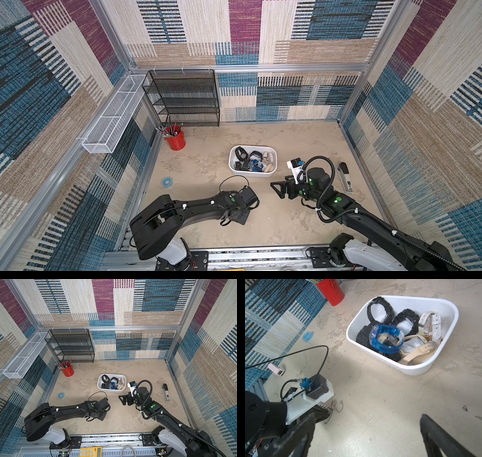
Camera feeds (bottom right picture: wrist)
Question: Is the pointing axis of your fingers within 0.02 metres of the blue watch at (387, 338)?
a) No b) Yes
Answer: a) No

Question: The blue watch at (387, 338): still ahead of the fingertips after they advance 0.38 metres in the direction they face?
a) No b) Yes
Answer: a) No

